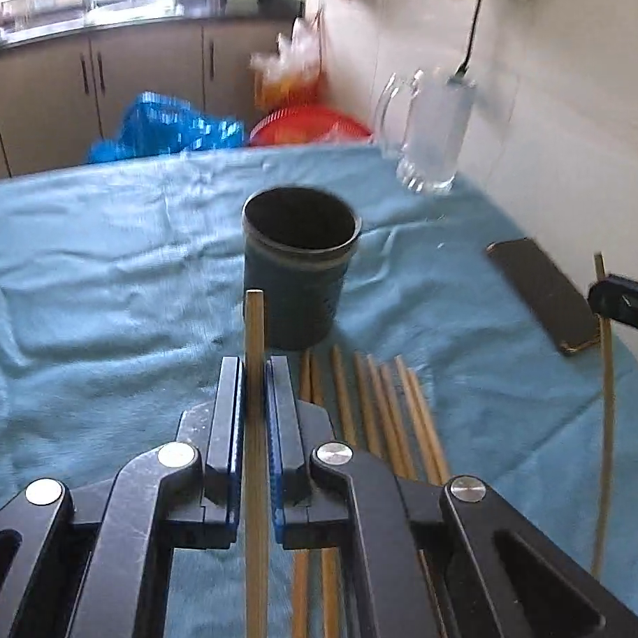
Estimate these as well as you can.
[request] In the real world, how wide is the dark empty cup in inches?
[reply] 2.8
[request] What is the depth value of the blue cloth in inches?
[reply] 14.2
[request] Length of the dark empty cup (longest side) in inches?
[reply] 5.0
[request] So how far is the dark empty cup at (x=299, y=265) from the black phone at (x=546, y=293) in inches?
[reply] 11.7
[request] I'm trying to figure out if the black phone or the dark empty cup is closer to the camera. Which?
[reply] dark empty cup
